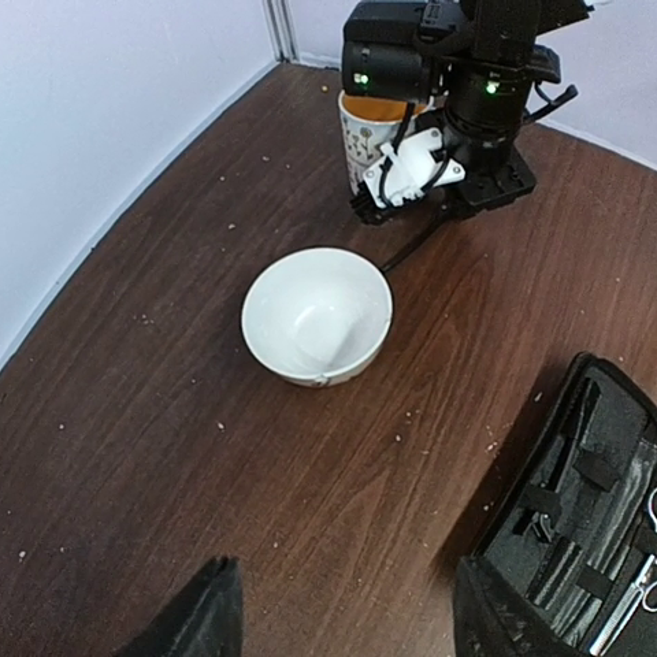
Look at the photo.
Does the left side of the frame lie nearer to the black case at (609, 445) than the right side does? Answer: no
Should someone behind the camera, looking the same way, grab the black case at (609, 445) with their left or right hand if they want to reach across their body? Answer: left
